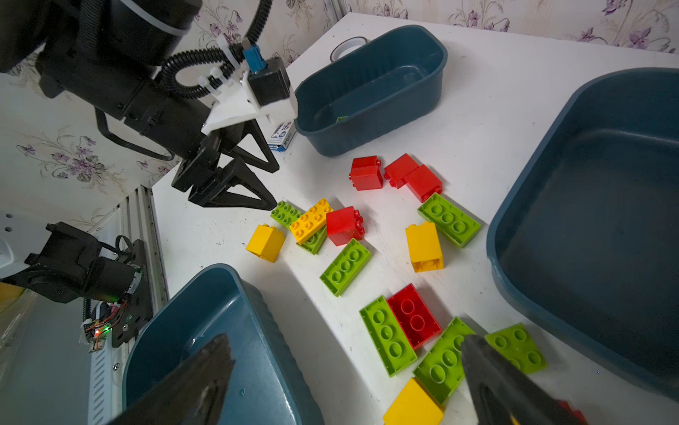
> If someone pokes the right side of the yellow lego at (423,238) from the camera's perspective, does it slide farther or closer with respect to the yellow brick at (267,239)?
closer
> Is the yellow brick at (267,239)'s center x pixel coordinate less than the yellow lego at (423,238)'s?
yes
